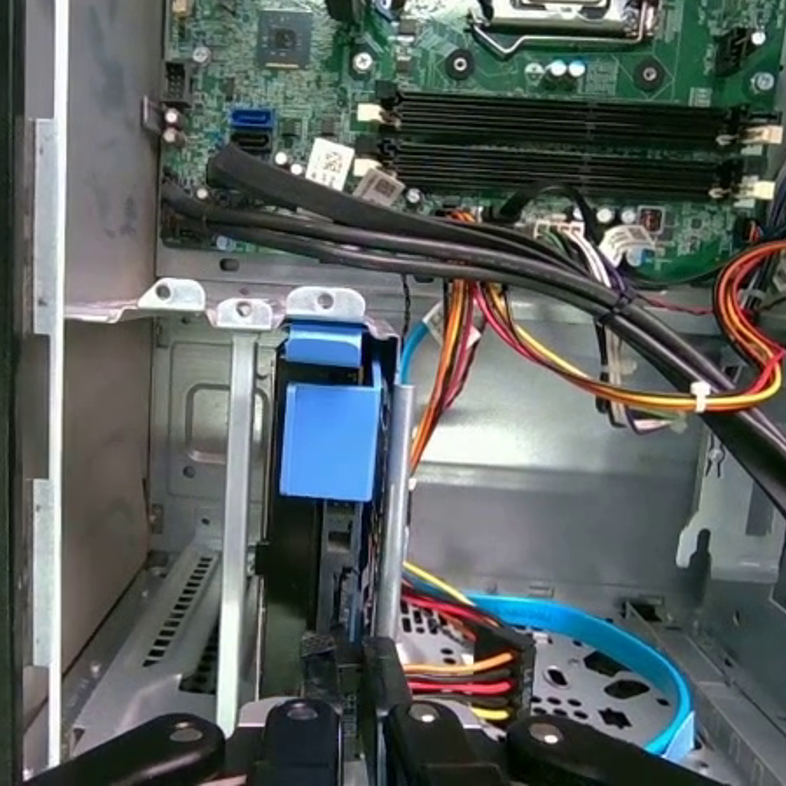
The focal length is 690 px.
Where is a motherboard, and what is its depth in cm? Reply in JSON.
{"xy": [423, 79], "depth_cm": 28.1}
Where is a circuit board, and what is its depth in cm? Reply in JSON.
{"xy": [254, 35], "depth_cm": 28.3}
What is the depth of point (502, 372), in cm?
31.3
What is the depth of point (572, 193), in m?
0.269
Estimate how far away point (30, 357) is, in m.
0.149
